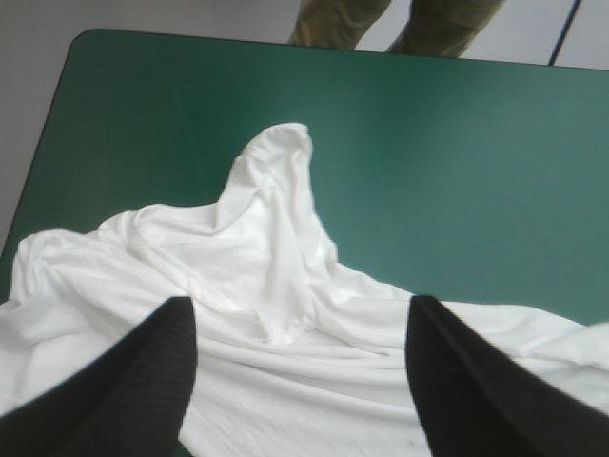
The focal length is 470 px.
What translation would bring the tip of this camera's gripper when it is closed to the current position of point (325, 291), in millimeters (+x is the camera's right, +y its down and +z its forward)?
(22, 49, 317)

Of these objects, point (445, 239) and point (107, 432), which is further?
point (445, 239)

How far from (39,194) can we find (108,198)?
0.216 ft

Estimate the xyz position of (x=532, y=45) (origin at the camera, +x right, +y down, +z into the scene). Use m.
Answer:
(0.758, -0.524, 1.557)

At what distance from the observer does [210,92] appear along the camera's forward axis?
53.6 centimetres

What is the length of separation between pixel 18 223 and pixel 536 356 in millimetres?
495

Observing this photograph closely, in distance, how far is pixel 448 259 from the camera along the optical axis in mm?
469

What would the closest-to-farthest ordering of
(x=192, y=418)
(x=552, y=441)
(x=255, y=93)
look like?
(x=552, y=441)
(x=192, y=418)
(x=255, y=93)

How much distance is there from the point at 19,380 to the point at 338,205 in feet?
1.047

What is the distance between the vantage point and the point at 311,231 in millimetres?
465

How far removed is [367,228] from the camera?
47.6 cm

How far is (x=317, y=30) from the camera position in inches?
37.46

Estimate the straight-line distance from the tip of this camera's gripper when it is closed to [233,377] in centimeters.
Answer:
31.2

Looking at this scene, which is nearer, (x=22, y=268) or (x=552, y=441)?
(x=552, y=441)

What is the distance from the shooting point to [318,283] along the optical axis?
44.2 cm

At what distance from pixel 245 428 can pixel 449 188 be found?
0.310 metres

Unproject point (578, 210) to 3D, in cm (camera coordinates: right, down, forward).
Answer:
(29.4, 0.6, 50.5)

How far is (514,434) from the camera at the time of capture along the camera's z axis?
0.213 feet

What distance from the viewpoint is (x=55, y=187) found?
471 millimetres

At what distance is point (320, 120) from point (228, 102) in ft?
0.345

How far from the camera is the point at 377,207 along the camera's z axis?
488 mm

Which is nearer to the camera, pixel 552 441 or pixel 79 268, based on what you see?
pixel 552 441

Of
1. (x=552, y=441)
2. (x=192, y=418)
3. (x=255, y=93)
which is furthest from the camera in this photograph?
(x=255, y=93)

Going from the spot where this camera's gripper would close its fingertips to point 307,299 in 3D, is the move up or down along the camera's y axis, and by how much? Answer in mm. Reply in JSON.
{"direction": "down", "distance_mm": 55}

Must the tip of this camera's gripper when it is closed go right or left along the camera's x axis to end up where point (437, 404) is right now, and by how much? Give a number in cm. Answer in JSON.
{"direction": "right", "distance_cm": 2.7}

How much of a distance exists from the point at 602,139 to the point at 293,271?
399 millimetres

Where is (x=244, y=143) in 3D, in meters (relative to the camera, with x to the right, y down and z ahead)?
(-0.061, -0.067, 0.508)
